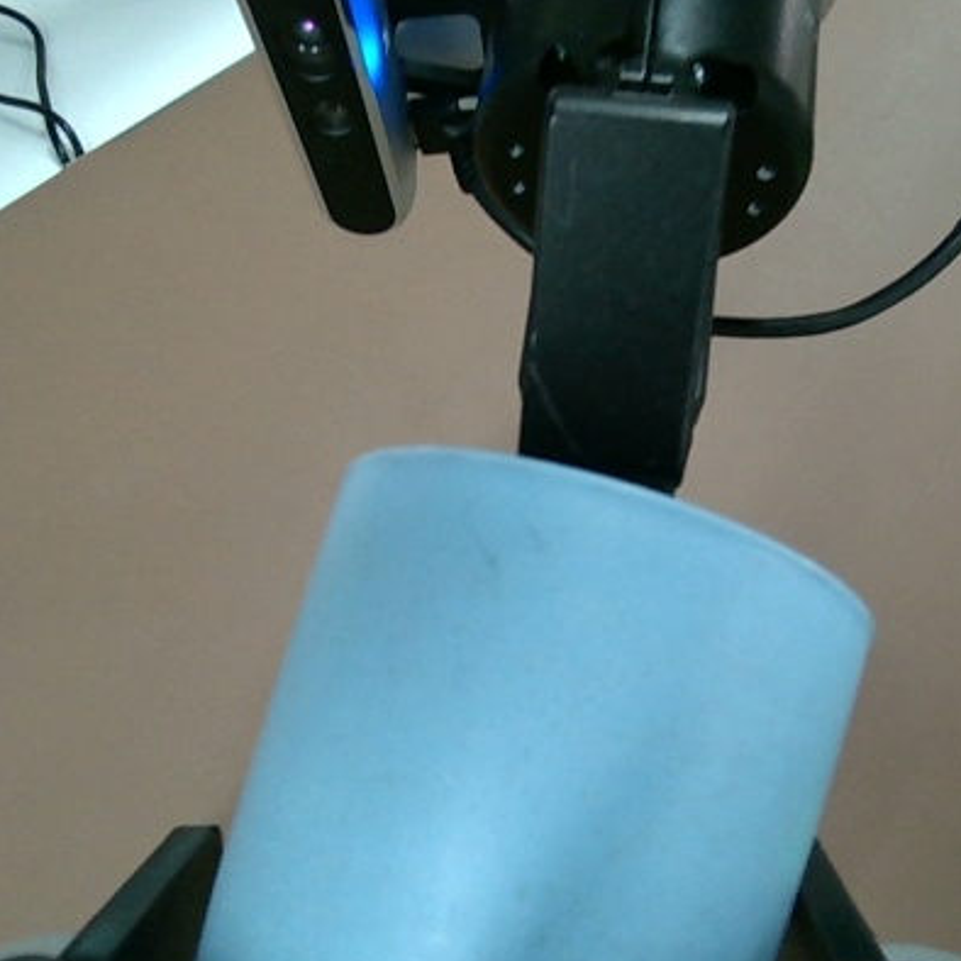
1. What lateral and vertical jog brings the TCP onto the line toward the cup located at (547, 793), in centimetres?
right: 1.0 cm / up: 3.8 cm
